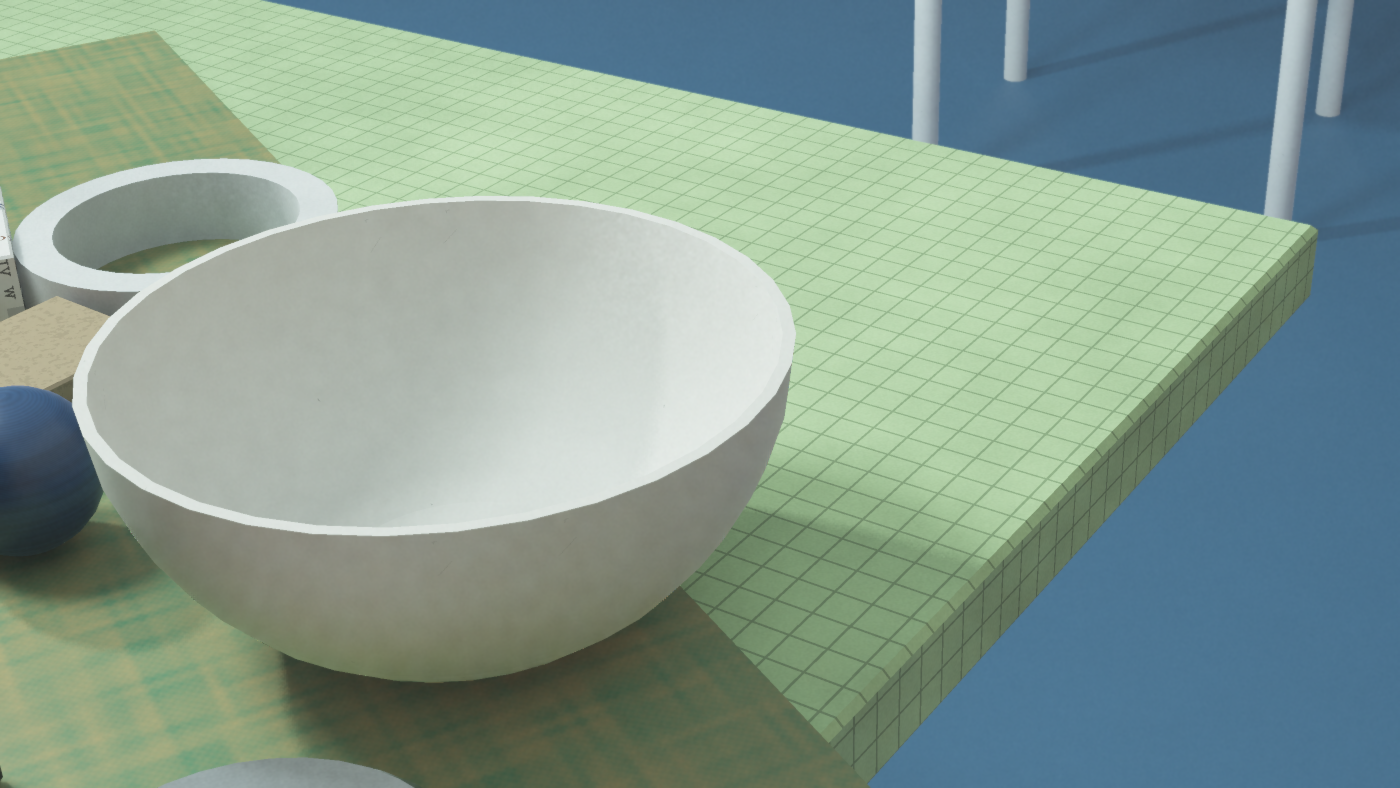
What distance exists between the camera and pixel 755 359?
0.496 m

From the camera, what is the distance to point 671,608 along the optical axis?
49.3 cm

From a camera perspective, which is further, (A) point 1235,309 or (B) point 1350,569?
(B) point 1350,569

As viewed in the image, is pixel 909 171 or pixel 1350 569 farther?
pixel 1350 569

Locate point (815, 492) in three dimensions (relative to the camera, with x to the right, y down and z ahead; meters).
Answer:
(0.030, 0.026, 0.541)

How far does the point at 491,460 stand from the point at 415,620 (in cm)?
12.8

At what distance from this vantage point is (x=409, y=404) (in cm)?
54.4

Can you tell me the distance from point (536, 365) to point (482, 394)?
0.016 meters

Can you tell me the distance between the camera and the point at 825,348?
2.003 feet

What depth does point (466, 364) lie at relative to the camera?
1.795 feet

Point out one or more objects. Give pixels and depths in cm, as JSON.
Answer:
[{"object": "bowl", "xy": [440, 425], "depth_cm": 54.3}]

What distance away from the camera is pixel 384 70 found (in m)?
0.831

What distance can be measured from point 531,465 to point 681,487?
12.3 centimetres

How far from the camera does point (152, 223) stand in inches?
26.77

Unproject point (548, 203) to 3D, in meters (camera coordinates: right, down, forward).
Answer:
(-0.039, -0.050, 0.537)

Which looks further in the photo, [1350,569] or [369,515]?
[1350,569]

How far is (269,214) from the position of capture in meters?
0.676

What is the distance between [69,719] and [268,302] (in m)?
0.121
